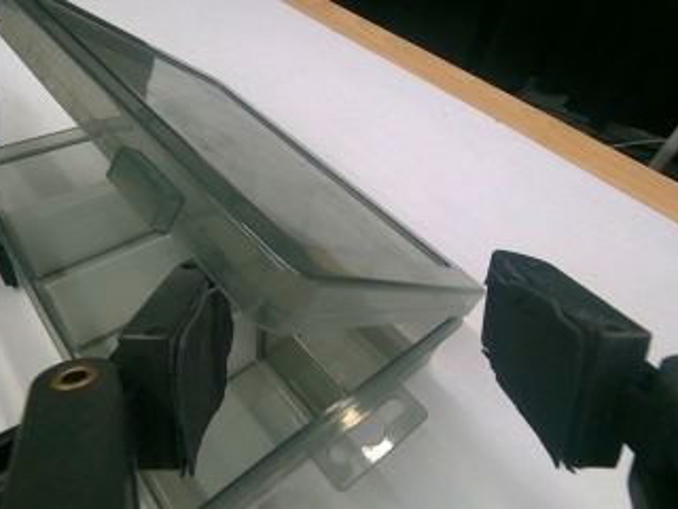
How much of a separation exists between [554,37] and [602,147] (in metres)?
1.652

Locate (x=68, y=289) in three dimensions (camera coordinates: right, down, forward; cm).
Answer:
(-12.8, 1.7, 21.1)

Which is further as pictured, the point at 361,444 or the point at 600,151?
the point at 600,151

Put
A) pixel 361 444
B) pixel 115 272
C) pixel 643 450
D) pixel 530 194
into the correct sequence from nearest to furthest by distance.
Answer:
pixel 643 450, pixel 361 444, pixel 115 272, pixel 530 194

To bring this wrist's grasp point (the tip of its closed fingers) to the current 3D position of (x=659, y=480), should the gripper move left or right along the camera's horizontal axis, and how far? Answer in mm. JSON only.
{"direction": "right", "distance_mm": 38}

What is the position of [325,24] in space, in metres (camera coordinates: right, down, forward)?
(-0.017, -0.269, 0.536)

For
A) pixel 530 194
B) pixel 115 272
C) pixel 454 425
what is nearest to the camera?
pixel 454 425

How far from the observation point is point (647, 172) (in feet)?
1.333

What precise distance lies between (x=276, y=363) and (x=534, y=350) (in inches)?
5.33

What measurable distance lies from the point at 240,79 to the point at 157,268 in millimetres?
215

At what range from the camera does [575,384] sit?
0.072 metres

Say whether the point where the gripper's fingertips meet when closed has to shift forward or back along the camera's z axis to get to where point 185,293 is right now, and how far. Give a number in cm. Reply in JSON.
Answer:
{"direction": "back", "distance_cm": 3.5}

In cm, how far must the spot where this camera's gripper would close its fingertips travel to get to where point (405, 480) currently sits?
10.7

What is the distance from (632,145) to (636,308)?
1.774 m

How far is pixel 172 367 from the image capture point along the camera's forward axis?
0.215 ft

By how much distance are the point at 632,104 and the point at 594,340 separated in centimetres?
203.6

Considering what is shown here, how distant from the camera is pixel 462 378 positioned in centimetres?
21.5

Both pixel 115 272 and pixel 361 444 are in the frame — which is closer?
pixel 361 444

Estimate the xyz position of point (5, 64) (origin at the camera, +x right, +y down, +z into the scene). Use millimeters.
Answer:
(-255, -145, 338)

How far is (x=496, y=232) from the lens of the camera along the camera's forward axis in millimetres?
291

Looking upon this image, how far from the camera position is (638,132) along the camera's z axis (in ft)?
5.966

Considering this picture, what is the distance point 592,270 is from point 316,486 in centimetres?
20.6

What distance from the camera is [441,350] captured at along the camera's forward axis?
224mm

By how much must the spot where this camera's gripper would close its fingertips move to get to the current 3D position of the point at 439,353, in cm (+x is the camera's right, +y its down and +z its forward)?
(4.4, 4.1, 11.0)

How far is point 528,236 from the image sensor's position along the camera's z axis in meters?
0.293

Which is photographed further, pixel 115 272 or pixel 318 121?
pixel 318 121

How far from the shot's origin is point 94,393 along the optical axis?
0.195ft
